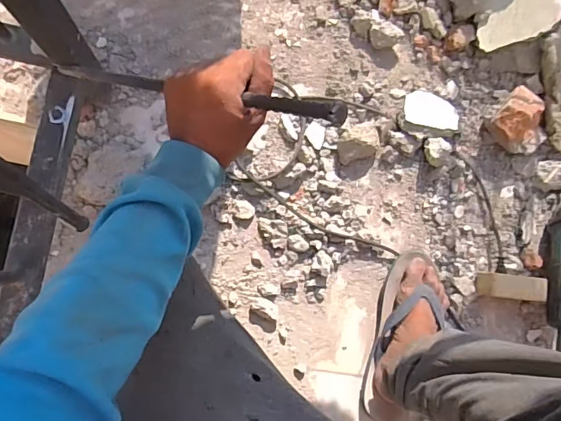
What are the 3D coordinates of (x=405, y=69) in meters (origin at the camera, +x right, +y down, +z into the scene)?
(0.226, -0.255, 0.821)

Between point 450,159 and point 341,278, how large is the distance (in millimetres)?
286

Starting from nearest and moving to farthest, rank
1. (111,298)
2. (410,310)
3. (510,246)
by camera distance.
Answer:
(111,298), (410,310), (510,246)

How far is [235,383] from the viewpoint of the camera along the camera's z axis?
44.8cm

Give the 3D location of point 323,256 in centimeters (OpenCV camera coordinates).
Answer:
(7.1, 7.5, 74.6)

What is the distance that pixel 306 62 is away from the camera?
2.609ft

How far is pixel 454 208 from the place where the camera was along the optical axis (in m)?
0.802

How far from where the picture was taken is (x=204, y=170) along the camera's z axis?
0.387m

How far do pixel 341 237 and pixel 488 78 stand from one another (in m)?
0.404

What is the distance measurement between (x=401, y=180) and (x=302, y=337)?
32.2cm

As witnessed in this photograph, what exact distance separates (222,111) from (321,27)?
20.19 inches

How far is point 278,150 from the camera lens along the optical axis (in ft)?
2.538

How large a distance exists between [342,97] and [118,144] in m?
0.383

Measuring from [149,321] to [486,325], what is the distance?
0.670m

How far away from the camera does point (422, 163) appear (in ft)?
2.635

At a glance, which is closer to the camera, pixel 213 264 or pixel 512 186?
pixel 213 264

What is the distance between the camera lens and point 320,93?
0.795 meters

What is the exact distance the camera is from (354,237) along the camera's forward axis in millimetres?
770

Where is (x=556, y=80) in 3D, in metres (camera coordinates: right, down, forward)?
(0.485, -0.229, 0.791)

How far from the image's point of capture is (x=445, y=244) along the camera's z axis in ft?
2.590

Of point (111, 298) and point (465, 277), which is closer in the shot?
point (111, 298)

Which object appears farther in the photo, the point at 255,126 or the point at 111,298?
the point at 255,126

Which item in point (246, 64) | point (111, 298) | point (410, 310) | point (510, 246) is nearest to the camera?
point (111, 298)
